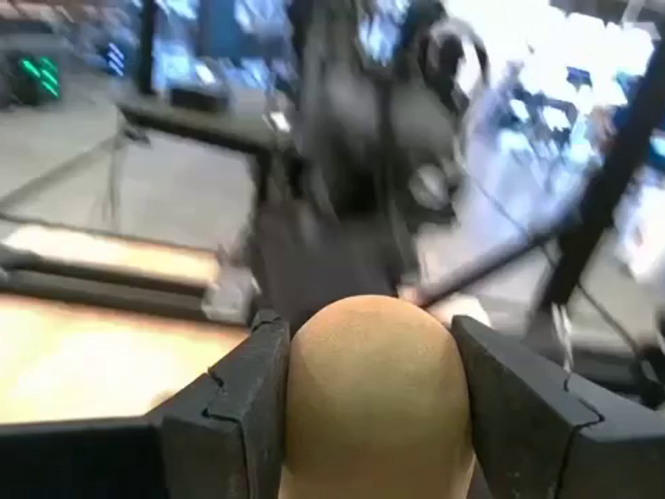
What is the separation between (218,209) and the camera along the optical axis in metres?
2.818

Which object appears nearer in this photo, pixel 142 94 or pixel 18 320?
pixel 18 320

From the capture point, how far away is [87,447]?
0.035 meters

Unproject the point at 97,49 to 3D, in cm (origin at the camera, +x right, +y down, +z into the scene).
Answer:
(-261.1, -222.7, 496.6)

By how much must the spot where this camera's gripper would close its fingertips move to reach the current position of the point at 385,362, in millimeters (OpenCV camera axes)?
(0, 2, -23)

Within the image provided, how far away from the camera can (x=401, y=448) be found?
83 millimetres

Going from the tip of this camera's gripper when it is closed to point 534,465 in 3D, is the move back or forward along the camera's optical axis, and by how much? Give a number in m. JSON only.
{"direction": "back", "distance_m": 0.038}

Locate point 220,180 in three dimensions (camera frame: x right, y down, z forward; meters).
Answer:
(-0.815, -0.500, 3.286)

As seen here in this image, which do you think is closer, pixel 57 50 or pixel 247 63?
pixel 247 63

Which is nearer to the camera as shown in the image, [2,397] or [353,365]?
[353,365]

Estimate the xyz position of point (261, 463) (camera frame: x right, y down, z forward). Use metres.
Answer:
(-0.012, 0.035, 0.072)

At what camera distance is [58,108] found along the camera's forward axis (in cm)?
433.2

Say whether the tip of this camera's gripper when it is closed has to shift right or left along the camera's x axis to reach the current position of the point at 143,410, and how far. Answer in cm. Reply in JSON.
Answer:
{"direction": "left", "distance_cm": 19.2}

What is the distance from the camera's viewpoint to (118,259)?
0.630 meters

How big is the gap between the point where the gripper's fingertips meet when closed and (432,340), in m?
0.020

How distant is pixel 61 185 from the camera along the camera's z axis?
2829 mm

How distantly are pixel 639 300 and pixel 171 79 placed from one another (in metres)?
3.164

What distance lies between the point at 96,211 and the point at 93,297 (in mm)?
2339

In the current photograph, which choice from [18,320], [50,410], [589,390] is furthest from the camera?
[18,320]

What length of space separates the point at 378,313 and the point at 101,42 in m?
5.959

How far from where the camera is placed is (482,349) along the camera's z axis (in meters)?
0.087

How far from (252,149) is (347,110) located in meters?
0.735

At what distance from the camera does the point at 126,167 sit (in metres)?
3.173

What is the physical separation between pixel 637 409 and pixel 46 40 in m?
5.558

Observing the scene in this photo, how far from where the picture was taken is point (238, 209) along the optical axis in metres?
2.884

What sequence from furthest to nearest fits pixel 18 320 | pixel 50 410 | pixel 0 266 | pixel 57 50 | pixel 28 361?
pixel 57 50 → pixel 0 266 → pixel 18 320 → pixel 28 361 → pixel 50 410

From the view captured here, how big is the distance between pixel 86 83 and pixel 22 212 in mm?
3432
